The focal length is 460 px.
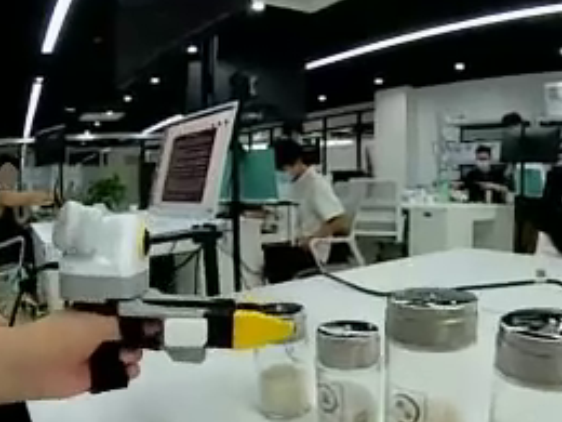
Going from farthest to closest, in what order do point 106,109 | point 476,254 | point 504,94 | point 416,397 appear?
point 106,109 → point 504,94 → point 476,254 → point 416,397

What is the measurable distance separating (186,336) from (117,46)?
107.7 centimetres

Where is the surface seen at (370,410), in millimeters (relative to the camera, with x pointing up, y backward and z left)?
(-134, -283, -57)

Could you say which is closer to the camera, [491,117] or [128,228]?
[128,228]

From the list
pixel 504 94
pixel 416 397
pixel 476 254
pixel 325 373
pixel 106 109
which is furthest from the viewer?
pixel 106 109

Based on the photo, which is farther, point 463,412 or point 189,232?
point 189,232

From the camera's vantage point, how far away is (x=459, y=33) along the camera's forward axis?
4721mm

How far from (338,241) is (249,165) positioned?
31.55 inches

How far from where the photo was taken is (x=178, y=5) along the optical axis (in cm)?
91.2

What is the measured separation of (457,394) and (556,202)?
47.91 inches

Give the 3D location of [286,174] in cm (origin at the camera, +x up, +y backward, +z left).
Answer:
(22.0, -273.8, -2.9)

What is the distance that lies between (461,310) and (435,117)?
547.1cm

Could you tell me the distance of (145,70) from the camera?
1067mm

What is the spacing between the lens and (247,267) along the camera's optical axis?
2410mm

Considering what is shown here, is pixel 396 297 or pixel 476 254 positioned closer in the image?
pixel 396 297

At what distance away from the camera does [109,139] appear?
5.277 meters

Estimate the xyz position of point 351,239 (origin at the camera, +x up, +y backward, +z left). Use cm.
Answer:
(-16.7, -269.9, -41.7)

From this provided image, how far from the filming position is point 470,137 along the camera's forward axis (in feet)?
16.191

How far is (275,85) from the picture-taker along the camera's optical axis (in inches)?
91.93

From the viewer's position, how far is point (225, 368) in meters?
0.464

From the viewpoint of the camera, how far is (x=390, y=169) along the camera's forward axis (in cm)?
529.7

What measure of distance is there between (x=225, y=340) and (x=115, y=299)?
0.085m

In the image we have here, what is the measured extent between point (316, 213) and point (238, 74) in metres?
0.940
